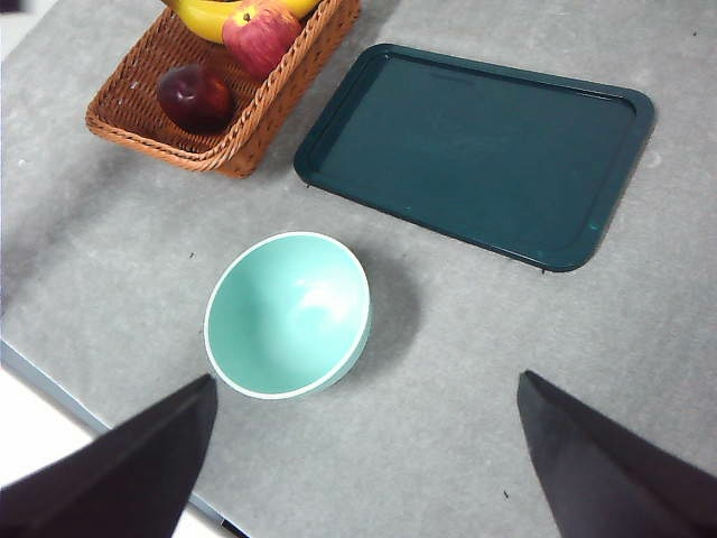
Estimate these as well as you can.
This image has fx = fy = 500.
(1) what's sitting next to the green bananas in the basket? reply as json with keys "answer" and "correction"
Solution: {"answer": "red fruit", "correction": "the bananas are yellow, not green"}
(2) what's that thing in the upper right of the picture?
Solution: it's a flat, dark teal rectangular tray.
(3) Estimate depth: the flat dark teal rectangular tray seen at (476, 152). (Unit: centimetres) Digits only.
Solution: 41.4
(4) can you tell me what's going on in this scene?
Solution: a gripper is held over a grey surface with an empty mint-green bowl and an empty dark teal tray on it. there's also a brown woven basket at the top left with yellow bananas and red fruit in it.
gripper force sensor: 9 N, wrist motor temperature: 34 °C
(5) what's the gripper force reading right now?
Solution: the gripper force sensor reads 9 N.
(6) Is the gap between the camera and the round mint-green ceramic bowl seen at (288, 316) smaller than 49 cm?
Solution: yes
